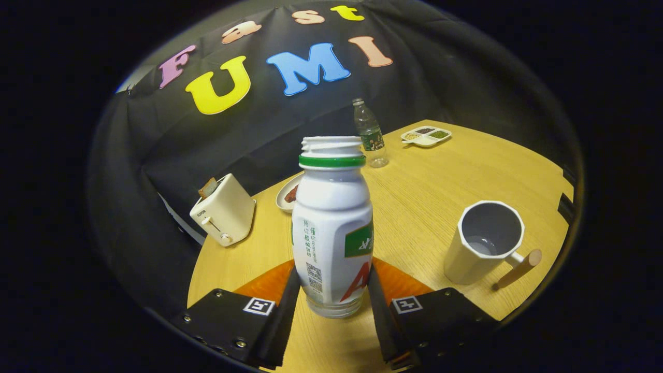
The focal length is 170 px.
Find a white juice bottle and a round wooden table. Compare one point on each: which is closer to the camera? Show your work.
White juice bottle: pixel (331, 227), depth ≈ 8.4 cm
Round wooden table: pixel (429, 186), depth ≈ 33.4 cm
Compare the depths: 8.4 < 33.4
Answer: white juice bottle
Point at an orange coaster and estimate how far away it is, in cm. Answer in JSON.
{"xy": [267, 284], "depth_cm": 9.1}
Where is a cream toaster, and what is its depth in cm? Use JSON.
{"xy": [223, 210], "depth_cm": 34.5}
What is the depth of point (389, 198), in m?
0.351
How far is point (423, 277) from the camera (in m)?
0.176
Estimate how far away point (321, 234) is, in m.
0.086
